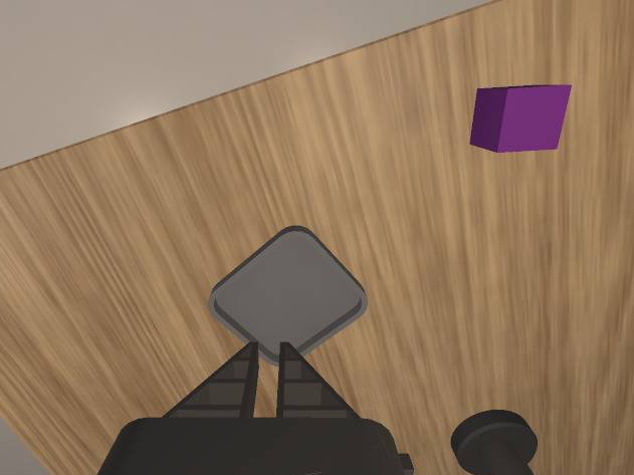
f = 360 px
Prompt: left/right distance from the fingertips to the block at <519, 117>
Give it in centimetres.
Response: 16.4 cm to the right

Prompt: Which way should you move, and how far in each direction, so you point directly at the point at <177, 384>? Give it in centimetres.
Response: 11.4 cm to the left and 17.6 cm down

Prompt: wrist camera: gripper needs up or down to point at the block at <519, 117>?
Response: up

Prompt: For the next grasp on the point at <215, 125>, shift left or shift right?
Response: left

